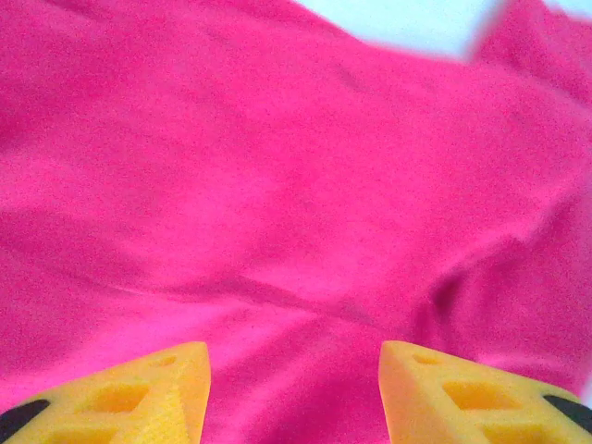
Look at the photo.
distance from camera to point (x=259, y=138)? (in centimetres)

18.5

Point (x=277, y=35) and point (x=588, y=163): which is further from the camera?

point (x=588, y=163)

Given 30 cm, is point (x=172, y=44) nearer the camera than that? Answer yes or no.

yes

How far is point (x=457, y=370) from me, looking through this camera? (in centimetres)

7.3

